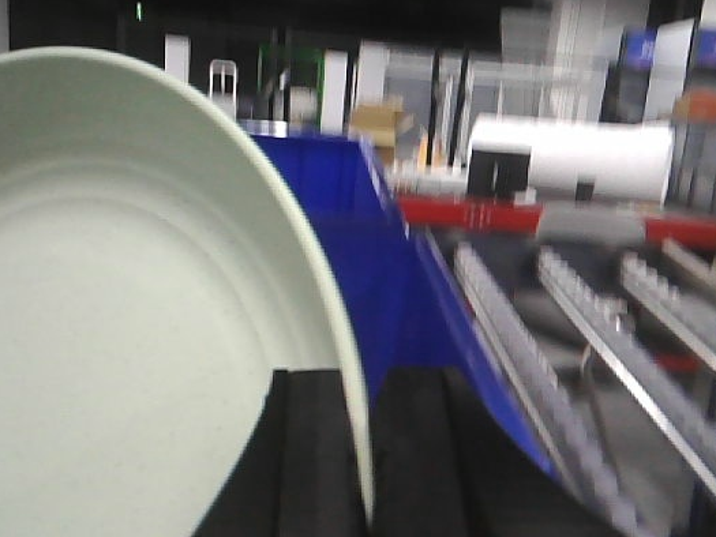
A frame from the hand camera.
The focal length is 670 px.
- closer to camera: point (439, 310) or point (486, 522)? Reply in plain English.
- That's point (486, 522).
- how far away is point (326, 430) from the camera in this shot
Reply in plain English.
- Roughly 0.098 m.
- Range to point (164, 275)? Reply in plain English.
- Roughly 0.179 m.
